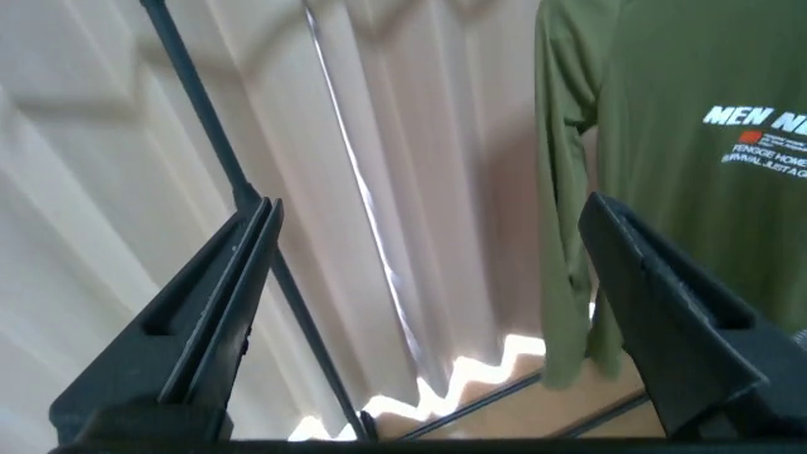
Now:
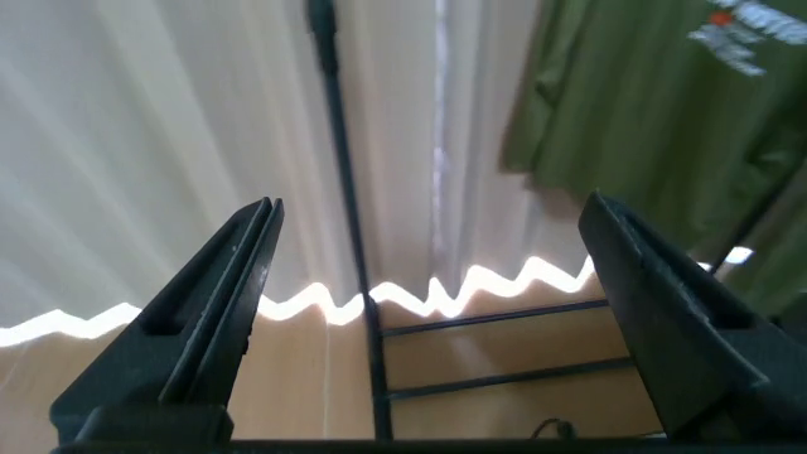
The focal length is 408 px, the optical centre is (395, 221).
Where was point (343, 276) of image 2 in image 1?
[332, 403]
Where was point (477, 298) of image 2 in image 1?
[468, 391]
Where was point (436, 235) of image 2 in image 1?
[410, 340]
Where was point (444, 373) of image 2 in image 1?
out of view
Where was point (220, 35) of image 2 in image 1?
[171, 228]
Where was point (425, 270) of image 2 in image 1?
[409, 375]
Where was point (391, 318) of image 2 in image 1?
[390, 431]
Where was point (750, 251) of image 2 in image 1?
hidden
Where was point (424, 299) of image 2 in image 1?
[416, 404]
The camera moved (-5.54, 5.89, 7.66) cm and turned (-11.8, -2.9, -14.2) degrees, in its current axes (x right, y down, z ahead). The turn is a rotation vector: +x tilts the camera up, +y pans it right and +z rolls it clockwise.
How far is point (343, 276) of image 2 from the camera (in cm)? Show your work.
Match in image 1: (332, 403)
Lens distortion: small
Without the rotation = (332, 403) rotated by (11.8, 2.9, 14.2) degrees = (326, 293)
Shift in x = 326 - 343 = -17 px
Pixels from centre = 326 - 395 = -69 px
Depth = (focal length · move right - pixels from centre · move ahead) / shift = (408 · (-5.54) - (-69) · 7.66) / (-17) = (-2260.32 - (-528.54)) / (-17) = -1731.78 / (-17) = 101.9 cm
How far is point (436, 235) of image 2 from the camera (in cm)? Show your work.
Match in image 1: (410, 340)
Lens distortion: small
Without the rotation = (410, 340) rotated by (11.8, 2.9, 14.2) degrees = (411, 256)
Shift in x = 411 - 436 = -25 px
Pixels from centre = 411 - 395 = 16 px
Depth = (focal length · move right - pixels from centre · move ahead) / shift = (408 · (-5.54) - 16 · 7.66) / (-25) = (-2260.32 - 122.56) / (-25) = -2382.88 / (-25) = 95.3 cm
